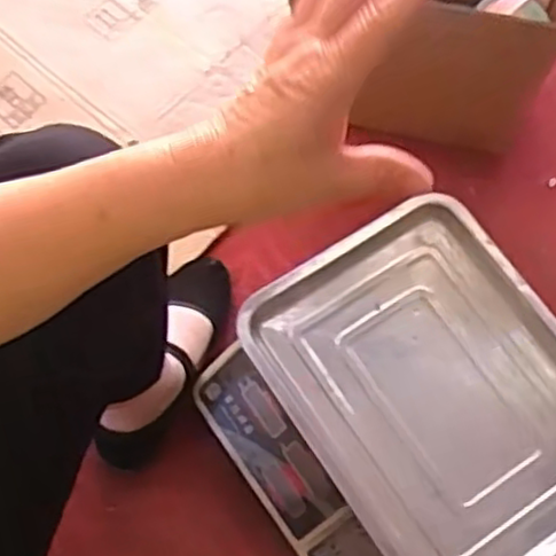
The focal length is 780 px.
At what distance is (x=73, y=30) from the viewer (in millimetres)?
1034

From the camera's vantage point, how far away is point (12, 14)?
3.392 feet

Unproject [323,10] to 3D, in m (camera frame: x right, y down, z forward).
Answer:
(0.022, -0.124, 0.371)

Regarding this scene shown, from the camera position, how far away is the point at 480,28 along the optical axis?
70.7 cm

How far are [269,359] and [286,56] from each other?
16.04 inches

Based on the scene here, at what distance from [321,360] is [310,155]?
1.321 ft

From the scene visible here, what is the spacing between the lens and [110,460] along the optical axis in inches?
30.39

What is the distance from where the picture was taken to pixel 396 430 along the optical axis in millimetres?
719

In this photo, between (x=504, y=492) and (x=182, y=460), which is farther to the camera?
(x=182, y=460)

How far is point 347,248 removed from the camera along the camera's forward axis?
762 mm

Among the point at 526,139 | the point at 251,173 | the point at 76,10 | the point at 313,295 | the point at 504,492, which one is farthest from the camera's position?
the point at 76,10

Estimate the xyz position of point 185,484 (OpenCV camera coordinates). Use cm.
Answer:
(-9.5, 21.2, 79.9)

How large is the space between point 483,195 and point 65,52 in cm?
55.6

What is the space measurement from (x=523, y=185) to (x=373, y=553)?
448mm

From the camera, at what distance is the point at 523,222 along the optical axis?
0.89 metres

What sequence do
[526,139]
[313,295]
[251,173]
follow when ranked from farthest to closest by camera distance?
[526,139] > [313,295] > [251,173]

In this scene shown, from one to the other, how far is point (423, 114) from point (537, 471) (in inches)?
14.32

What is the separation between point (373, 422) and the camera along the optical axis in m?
0.72

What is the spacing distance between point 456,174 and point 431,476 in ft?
1.22

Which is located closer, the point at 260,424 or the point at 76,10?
the point at 260,424

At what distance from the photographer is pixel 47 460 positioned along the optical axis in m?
0.54

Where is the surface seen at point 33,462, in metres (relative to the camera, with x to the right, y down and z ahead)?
(-0.167, 0.126, 0.534)

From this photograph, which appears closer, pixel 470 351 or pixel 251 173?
pixel 251 173
